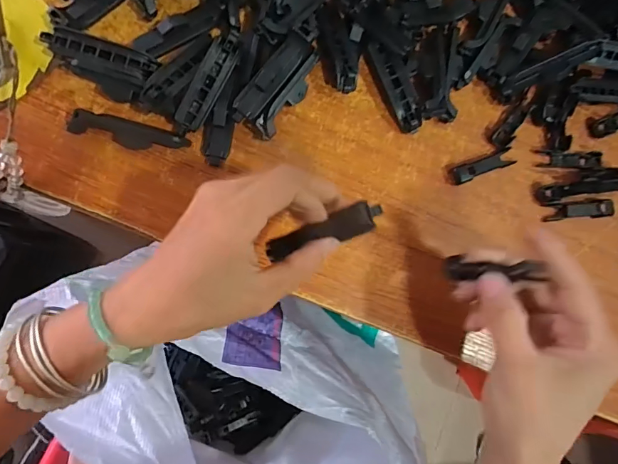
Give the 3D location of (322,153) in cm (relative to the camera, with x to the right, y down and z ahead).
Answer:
(1.0, -5.8, 29.7)

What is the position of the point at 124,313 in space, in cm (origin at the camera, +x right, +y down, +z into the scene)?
(-9.6, 4.2, 20.9)

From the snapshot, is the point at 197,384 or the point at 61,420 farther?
the point at 197,384

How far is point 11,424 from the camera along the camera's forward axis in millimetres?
257

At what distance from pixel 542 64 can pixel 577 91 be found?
1.30 inches

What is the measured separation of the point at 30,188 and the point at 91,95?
0.075m

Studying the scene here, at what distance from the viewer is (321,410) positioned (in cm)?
33.3

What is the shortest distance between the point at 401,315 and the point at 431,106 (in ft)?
0.495

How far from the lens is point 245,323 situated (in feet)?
1.243

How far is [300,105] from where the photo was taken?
298 millimetres

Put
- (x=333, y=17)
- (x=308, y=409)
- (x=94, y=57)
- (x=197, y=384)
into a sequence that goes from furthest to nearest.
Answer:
(x=197, y=384) > (x=308, y=409) > (x=333, y=17) > (x=94, y=57)

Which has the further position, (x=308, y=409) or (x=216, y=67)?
(x=308, y=409)

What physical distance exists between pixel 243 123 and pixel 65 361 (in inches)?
7.30

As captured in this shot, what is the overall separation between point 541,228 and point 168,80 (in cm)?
29.8

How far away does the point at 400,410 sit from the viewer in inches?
16.58

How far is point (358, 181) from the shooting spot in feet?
0.984

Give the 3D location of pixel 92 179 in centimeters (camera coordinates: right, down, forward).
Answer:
(-14.7, -3.5, 27.3)

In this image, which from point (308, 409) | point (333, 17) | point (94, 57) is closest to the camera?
point (94, 57)

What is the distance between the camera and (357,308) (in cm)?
29.2

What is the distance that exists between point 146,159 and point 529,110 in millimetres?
293

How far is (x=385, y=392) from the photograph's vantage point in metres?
0.437

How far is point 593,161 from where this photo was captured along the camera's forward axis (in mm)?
324

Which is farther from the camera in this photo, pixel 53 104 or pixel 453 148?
pixel 453 148
